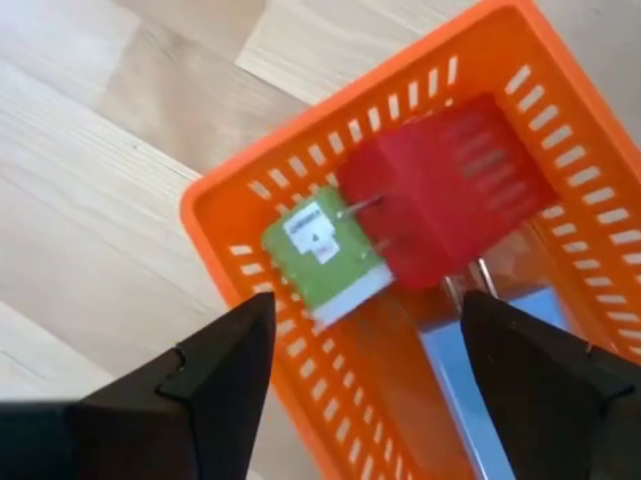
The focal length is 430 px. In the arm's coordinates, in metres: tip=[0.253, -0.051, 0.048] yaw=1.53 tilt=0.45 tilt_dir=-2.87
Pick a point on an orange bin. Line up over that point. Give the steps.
Orange bin: pixel (602, 267)
Where the gripper would land: (383, 294)
Gap right in the picture ~ 0.072 m
Gap up in the picture ~ 0.011 m
Picture right, in the arm's axes = (cos(yaw), sin(yaw)) = (cos(1.53), sin(1.53)) = (0.041, 0.999)
Picture up, in the arm's axes = (-sin(yaw), cos(yaw)) = (-0.999, 0.041)
Move = gap right * picture right + gap up * picture up = 0.072 * (0.041, 0.999) + 0.011 * (-0.999, 0.041) = (-0.008, 0.072) m
Goal = tip + move = (0.253, -0.051) + (-0.008, 0.072) = (0.245, 0.021) m
Distance to move = sqrt((-0.008)**2 + 0.072**2) = 0.072 m
Lined up to begin with (within 0.02 m)? 0.072 >= 0.02, so no
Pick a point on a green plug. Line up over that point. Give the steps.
Green plug: pixel (325, 254)
Where the gripper would land: (383, 294)
Gap right in the picture ~ -0.018 m
Gap up in the picture ~ 0.015 m
Picture right, in the arm's axes = (cos(yaw), sin(yaw)) = (cos(1.53), sin(1.53)) = (0.041, 0.999)
Picture up, in the arm's axes = (-sin(yaw), cos(yaw)) = (-0.999, 0.041)
Move = gap right * picture right + gap up * picture up = -0.018 * (0.041, 0.999) + 0.015 * (-0.999, 0.041) = (-0.016, -0.017) m
Goal = tip + move = (0.253, -0.051) + (-0.016, -0.017) = (0.237, -0.068) m
Distance to move = sqrt((-0.016)**2 + (-0.017)**2) = 0.023 m
Lined up to begin with (within 0.02 m)? 0.023 >= 0.02, so no
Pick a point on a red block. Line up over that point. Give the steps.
Red block: pixel (442, 200)
Where the gripper would land: (383, 294)
Gap right in the picture ~ 0.019 m
Gap up in the picture ~ 0.031 m
Picture right, in the arm's axes = (cos(yaw), sin(yaw)) = (cos(1.53), sin(1.53)) = (0.041, 0.999)
Picture up, in the arm's axes = (-sin(yaw), cos(yaw)) = (-0.999, 0.041)
Move = gap right * picture right + gap up * picture up = 0.019 * (0.041, 0.999) + 0.031 * (-0.999, 0.041) = (-0.030, 0.020) m
Goal = tip + move = (0.253, -0.051) + (-0.030, 0.020) = (0.223, -0.031) m
Distance to move = sqrt((-0.030)**2 + 0.020**2) = 0.036 m
Lined up to begin with (within 0.02 m)? 0.036 >= 0.02, so no
